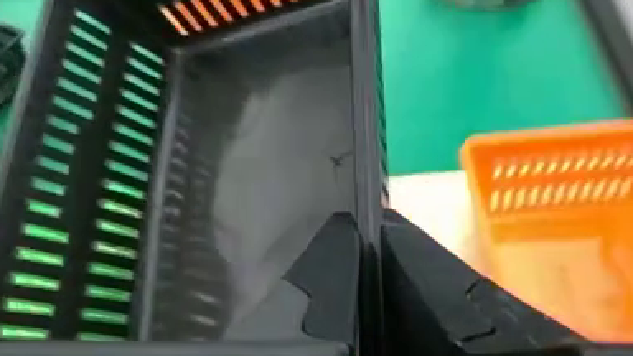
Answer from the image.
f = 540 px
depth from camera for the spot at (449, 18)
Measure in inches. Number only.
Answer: 19.3
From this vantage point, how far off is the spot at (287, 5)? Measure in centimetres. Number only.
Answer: 19.7
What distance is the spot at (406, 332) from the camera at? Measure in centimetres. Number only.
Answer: 7.9
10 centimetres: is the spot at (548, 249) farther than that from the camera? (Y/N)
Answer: Y.
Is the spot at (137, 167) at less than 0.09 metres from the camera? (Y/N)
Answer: N.
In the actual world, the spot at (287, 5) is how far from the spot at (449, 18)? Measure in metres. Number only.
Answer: 0.332
